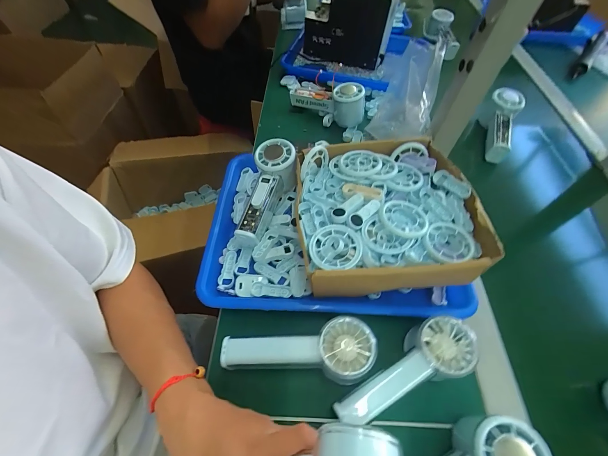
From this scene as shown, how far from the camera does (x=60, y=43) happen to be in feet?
3.58

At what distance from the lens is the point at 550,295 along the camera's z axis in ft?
2.55

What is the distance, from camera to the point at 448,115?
422mm

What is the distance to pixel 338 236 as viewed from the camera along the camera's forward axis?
0.32 meters

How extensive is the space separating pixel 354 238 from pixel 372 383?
14.8 cm

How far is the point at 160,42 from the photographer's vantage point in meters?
0.99

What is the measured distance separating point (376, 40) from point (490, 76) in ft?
1.09

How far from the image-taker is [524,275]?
0.81 m

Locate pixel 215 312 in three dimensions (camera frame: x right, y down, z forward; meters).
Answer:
(-0.175, 0.167, 0.548)

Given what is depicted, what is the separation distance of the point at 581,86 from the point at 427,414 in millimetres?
848

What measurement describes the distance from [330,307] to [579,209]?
23.51 inches

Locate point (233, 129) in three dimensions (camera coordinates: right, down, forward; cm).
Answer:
(-24.3, -34.1, 96.1)

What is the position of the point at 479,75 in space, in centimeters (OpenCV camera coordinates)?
(22.9, -19.9, 36.3)

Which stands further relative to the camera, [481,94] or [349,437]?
[481,94]

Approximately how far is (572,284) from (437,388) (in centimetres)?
72.9

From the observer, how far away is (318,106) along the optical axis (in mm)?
542

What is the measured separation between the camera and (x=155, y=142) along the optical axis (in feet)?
2.76

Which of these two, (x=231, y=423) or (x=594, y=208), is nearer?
(x=231, y=423)

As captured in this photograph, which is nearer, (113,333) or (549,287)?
(113,333)

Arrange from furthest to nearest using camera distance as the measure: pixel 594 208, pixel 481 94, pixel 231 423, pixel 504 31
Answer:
1. pixel 594 208
2. pixel 481 94
3. pixel 504 31
4. pixel 231 423

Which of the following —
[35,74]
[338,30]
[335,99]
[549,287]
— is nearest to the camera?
[335,99]

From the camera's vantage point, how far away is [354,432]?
6.74 inches

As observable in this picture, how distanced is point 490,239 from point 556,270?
2.223ft
